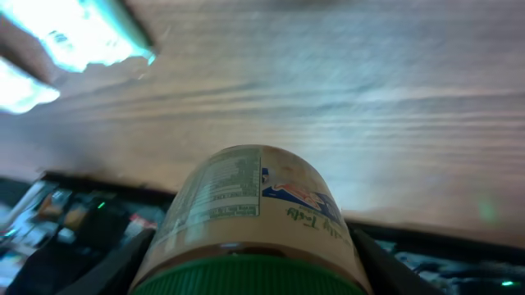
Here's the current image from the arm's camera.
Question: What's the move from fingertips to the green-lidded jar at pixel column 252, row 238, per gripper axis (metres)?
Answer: left 0.002 / up 0.023 / back 0.022

